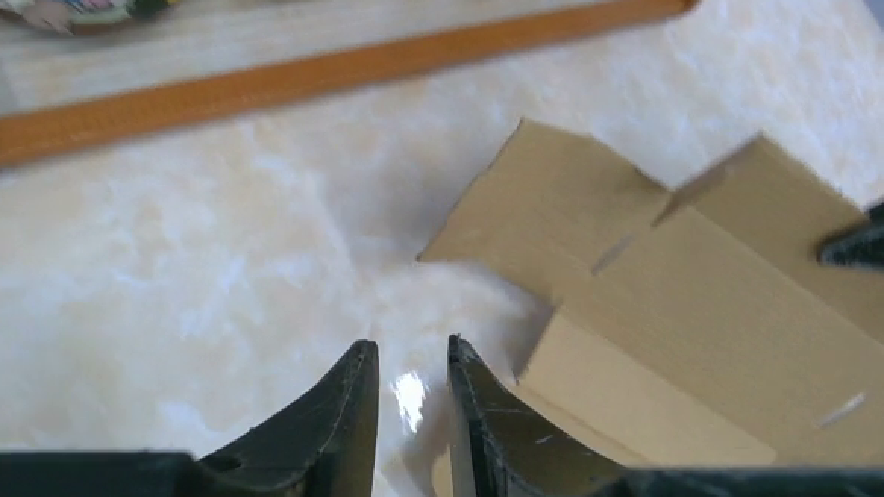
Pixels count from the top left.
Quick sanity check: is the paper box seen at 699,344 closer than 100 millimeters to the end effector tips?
no
